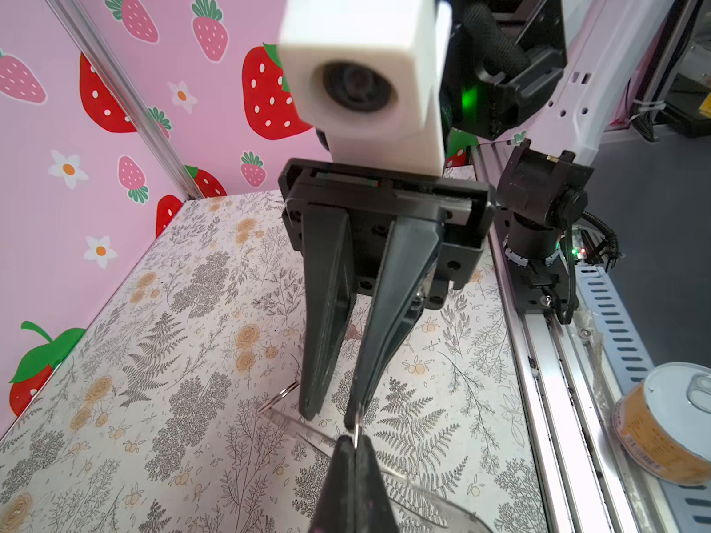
> How far into the scene is the spot at pixel [11, 224], counting from the camera (cm)?
Maybe 48.7cm.
> The spot at pixel [11, 224] is how far from the spot at pixel [100, 460] (cm)?
Best guess: 39.2cm.
> 30cm — is the spot at pixel [4, 132] closer than that to the camera? Reply YES or NO.
NO
> Is the separation between the spot at pixel [303, 22] and the camera under 20cm? Reply YES or NO.
YES
> Is the spot at pixel [687, 180] nearer the camera than the spot at pixel [258, 485], or is it the reverse?
The spot at pixel [258, 485].
> i need the depth for the spot at pixel [100, 460]
Give it in cm.
Maybe 37.5cm.
> Determine whether the spot at pixel [703, 273] is positioned at a distance of less than 20cm from the camera. Reply YES or NO.
NO
